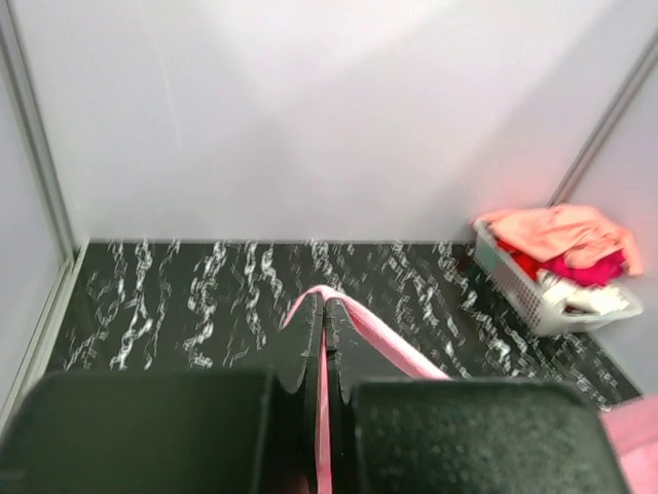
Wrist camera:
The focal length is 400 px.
Between the point at (287, 180) and the point at (225, 364), the greater distance from the camera belongs to the point at (287, 180).
Between the point at (509, 312) and the point at (338, 47), the greater distance from the camera belongs to the point at (509, 312).
Taking depth into account, the point at (338, 47) and the point at (534, 377) are 73.7 centimeters apart.
The depth of the point at (308, 140) is 81.7 centimeters.
